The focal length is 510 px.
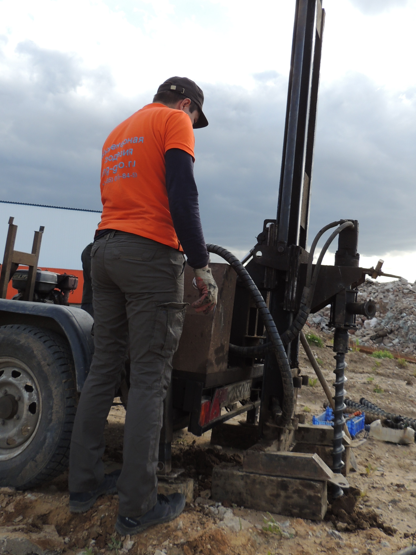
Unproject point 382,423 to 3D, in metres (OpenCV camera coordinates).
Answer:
(1.89, 1.58, 5.65)

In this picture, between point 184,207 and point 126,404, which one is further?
point 126,404

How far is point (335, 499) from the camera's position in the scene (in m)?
3.26

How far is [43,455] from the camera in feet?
10.0

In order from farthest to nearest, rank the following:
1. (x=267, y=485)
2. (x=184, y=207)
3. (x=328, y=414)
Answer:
(x=328, y=414) → (x=267, y=485) → (x=184, y=207)

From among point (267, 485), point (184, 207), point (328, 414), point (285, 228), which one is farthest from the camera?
point (328, 414)

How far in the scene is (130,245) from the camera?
8.88 feet

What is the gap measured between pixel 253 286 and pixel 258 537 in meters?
1.35

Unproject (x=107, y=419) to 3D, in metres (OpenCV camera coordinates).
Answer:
(-0.95, 1.35, 5.04)

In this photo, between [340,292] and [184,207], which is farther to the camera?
[340,292]

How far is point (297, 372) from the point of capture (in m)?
4.27

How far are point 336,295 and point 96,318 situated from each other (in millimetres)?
1619

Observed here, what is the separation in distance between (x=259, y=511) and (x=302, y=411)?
3.09 metres

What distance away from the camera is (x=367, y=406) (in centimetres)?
664

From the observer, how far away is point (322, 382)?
14.6 ft

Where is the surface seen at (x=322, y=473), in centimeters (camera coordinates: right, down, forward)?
(68, 116, 310)

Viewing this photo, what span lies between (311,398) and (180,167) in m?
5.47

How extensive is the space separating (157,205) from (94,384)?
3.39 feet

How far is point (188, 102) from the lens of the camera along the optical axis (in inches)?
119

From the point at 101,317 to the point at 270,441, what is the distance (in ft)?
5.11

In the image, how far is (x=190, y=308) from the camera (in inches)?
121

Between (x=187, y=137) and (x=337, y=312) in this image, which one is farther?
(x=337, y=312)

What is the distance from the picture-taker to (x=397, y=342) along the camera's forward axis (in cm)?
1356
